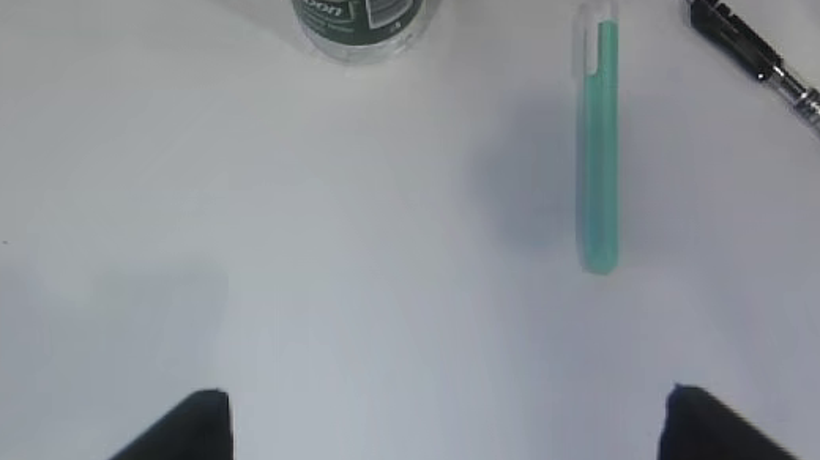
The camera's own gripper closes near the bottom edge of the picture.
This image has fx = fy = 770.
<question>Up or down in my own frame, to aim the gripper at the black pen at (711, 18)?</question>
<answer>up</answer>
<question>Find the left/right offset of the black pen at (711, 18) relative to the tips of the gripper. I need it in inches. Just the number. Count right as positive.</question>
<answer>5.0</answer>
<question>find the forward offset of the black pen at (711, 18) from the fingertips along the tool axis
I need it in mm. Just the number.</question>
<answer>277</answer>
